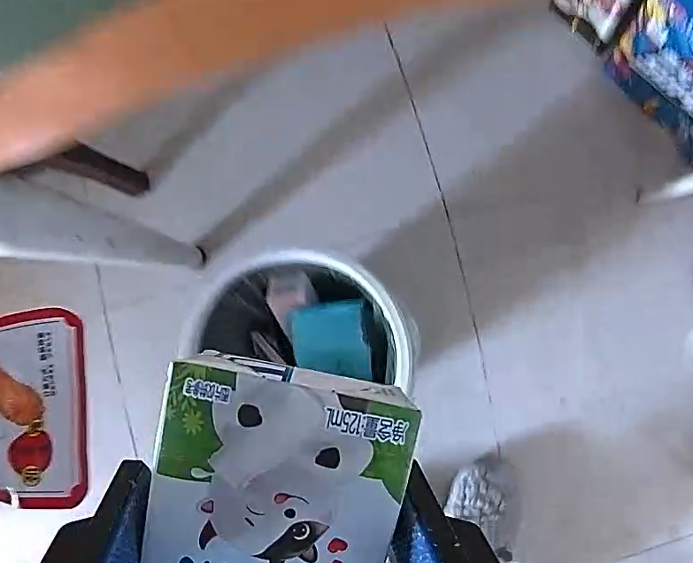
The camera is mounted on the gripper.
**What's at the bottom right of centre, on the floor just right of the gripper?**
A light grey shoe

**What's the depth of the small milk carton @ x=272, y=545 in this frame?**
9.6 centimetres

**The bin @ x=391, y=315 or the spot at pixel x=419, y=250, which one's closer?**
The bin @ x=391, y=315

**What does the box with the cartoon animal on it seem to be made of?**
Printed cardboard

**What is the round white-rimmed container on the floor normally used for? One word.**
Trash

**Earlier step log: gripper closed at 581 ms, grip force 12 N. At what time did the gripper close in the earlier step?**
The gripper closed at 581 ms.

